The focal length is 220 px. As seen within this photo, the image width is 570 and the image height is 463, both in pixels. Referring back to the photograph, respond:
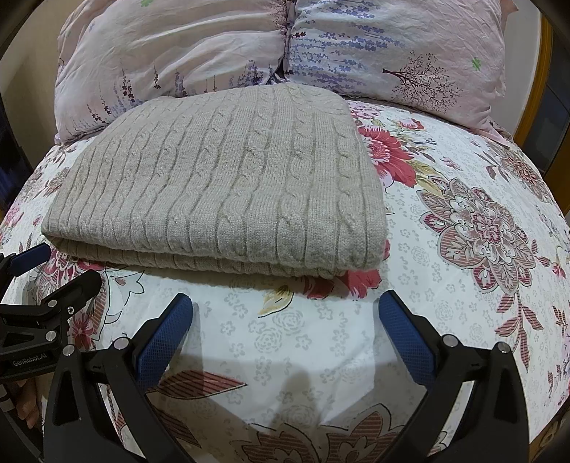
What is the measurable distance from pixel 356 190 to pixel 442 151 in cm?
21.7

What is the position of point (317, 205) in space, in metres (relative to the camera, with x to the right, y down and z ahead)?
(0.014, -0.011, 0.095)

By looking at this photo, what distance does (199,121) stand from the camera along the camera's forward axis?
5.36 inches

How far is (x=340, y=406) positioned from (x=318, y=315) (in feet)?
0.157

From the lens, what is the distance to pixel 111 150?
0.406 ft

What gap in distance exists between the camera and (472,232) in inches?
5.32

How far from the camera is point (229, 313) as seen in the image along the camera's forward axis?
0.105 metres

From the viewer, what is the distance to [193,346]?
0.092m

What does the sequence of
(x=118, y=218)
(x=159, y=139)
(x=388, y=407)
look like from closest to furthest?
(x=388, y=407)
(x=118, y=218)
(x=159, y=139)

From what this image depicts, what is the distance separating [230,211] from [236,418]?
3.72 inches

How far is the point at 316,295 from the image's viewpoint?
112mm

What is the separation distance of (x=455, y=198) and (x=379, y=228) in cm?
14.6

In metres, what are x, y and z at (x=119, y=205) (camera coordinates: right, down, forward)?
(-0.098, -0.015, 0.105)

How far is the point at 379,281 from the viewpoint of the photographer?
0.377ft

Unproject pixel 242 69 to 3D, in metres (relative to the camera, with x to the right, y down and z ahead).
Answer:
(-0.059, -0.229, 0.250)

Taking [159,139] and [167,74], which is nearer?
[159,139]

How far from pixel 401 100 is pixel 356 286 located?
13.26 inches

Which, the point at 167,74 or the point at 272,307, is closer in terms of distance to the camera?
the point at 272,307

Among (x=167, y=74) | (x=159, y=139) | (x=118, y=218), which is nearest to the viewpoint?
(x=118, y=218)

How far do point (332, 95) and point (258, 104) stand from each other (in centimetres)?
7.6

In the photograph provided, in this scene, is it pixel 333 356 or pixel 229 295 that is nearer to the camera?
pixel 333 356

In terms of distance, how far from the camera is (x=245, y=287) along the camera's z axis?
115mm

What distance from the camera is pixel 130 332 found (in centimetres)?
9.5
